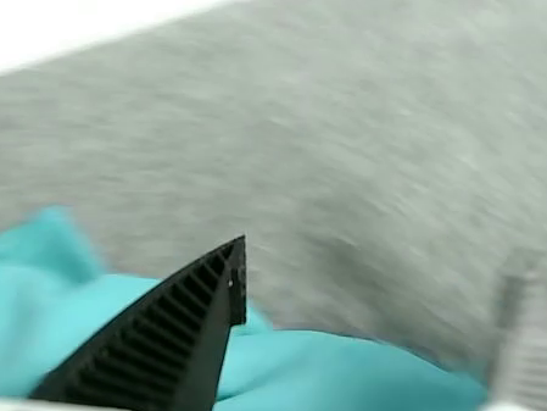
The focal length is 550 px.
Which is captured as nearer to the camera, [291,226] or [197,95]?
[291,226]

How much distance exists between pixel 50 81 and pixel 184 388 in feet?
1.39

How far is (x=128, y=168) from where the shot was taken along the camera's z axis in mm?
403

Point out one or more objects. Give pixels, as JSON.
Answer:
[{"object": "teal shirt", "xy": [29, 316]}]

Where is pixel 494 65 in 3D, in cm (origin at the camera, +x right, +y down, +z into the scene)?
(18.9, -12.0, 46.8)

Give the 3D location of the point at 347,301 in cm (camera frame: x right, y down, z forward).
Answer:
(4.6, 5.9, 34.4)

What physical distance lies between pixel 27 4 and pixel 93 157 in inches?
5.67

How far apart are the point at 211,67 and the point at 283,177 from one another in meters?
0.13

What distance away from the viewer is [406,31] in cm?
49.3

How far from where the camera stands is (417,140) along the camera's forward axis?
16.51 inches

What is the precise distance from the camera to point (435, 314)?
34.1 cm

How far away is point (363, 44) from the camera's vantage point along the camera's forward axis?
0.48 meters

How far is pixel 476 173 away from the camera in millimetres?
402

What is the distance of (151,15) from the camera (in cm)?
49.2

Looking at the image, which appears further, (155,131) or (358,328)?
(155,131)

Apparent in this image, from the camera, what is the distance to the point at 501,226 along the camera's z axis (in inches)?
14.85

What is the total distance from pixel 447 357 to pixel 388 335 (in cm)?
3.5
